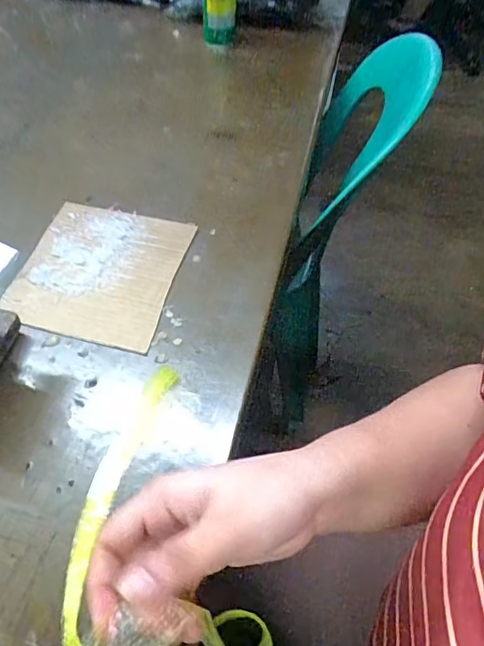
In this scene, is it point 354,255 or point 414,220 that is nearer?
point 354,255

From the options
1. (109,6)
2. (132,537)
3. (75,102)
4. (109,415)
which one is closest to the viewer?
(132,537)

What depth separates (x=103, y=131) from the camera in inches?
39.40

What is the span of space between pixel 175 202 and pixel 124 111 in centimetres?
23.3

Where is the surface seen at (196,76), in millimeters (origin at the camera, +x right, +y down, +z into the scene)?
(-80, -426, 880)

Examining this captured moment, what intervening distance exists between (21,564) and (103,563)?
16.1cm

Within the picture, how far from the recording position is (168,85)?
2.923ft

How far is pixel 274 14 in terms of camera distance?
818 millimetres

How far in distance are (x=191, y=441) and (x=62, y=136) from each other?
84.1cm

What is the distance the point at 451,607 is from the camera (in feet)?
0.728

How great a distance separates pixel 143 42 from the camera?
2.853ft

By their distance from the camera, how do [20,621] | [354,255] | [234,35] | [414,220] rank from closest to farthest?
[20,621]
[234,35]
[354,255]
[414,220]

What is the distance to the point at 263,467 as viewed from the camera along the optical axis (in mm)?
253

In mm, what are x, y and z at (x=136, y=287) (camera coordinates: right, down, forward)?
(-106, -35, 500)

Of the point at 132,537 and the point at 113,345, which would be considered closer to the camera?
the point at 132,537

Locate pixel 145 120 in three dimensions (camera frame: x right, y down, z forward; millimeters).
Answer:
(-183, -383, 955)

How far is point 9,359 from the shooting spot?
0.443 meters

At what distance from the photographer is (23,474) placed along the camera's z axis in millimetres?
386

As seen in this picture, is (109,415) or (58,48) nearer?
(109,415)

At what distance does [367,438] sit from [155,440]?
179mm

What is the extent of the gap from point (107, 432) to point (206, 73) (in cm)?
68.9

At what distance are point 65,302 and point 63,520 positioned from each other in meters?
0.208

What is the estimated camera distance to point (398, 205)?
171.3 centimetres
